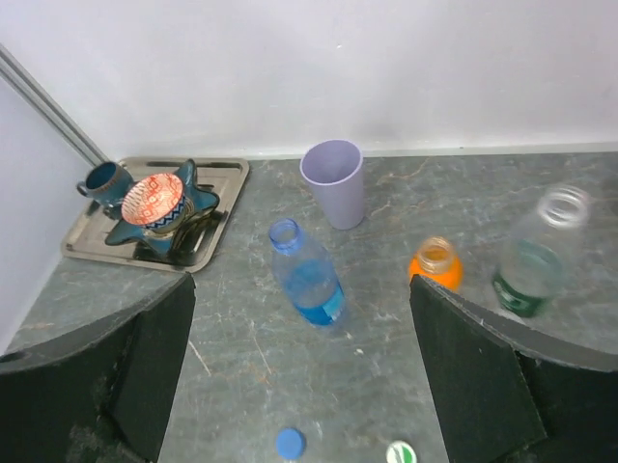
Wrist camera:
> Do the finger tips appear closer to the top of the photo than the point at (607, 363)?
Yep
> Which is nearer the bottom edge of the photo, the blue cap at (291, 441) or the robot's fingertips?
The blue cap at (291, 441)
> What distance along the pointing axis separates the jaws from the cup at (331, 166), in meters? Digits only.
0.367
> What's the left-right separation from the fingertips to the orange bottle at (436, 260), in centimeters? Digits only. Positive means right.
15.2
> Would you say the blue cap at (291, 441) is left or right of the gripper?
left
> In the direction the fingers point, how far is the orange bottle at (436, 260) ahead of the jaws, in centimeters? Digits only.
17.4
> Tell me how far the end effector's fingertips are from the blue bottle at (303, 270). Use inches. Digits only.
9.5
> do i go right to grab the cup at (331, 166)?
Yep
